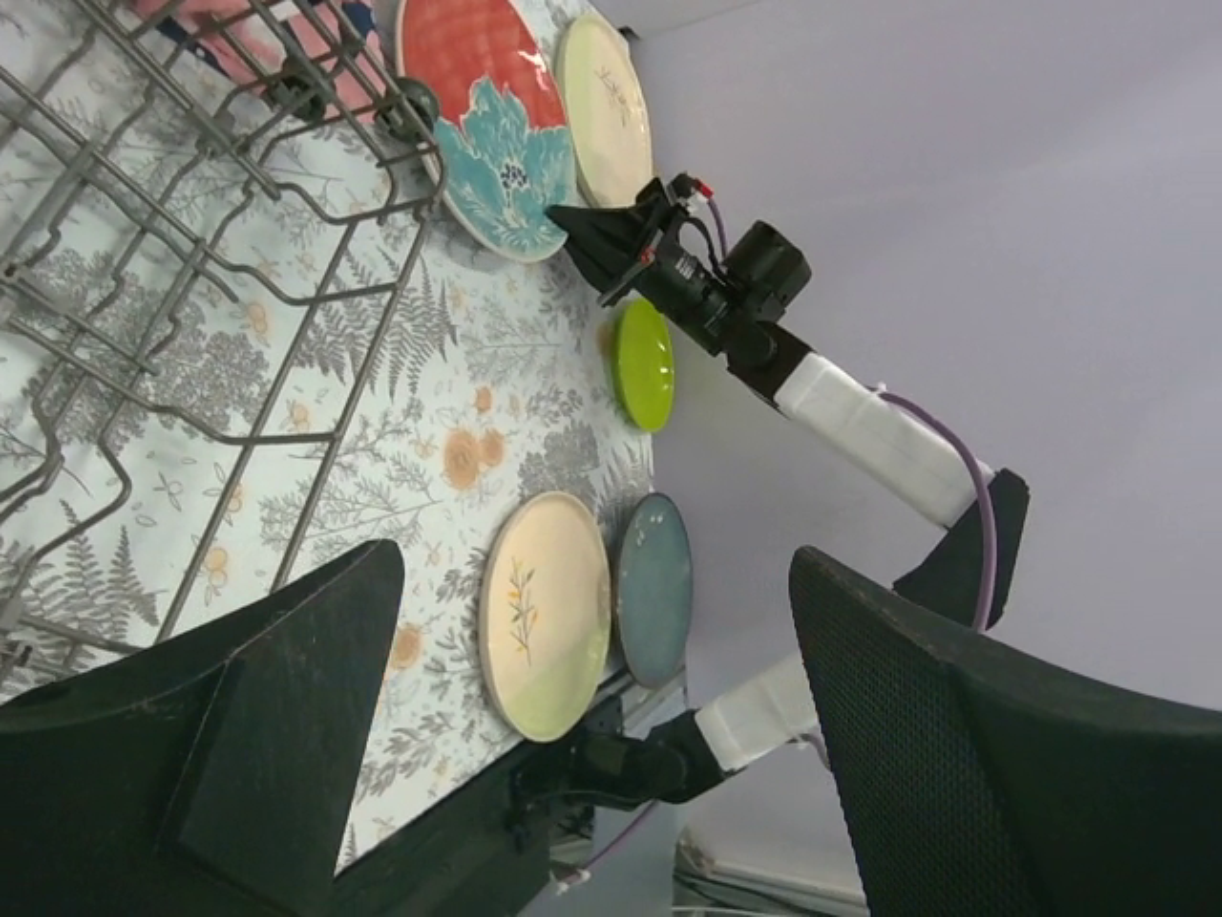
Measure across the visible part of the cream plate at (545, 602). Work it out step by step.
Actual size ~ 20.5 cm
Edge pixels: (545, 495), (545, 740)
Apparent size = 740 - 495 = 245 px
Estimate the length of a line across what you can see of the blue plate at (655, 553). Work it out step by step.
Actual size ~ 20.7 cm
Edge pixels: (653, 493), (653, 686)
Apparent size = 686 - 493 = 193 px
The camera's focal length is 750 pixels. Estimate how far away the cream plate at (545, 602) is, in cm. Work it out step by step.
Distance from the camera = focal length * actual size / apparent size = 750 * 20.5 / 245 = 62.8 cm
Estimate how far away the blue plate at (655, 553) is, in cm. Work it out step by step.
Distance from the camera = focal length * actual size / apparent size = 750 * 20.7 / 193 = 80.4 cm
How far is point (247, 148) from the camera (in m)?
0.390
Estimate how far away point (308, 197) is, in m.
0.430
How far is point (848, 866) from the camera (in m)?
0.864
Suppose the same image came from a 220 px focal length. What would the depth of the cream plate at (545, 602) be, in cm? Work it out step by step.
Distance from the camera = focal length * actual size / apparent size = 220 * 20.5 / 245 = 18.4 cm
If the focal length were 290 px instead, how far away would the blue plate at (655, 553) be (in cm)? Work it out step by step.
Distance from the camera = focal length * actual size / apparent size = 290 * 20.7 / 193 = 31.1 cm
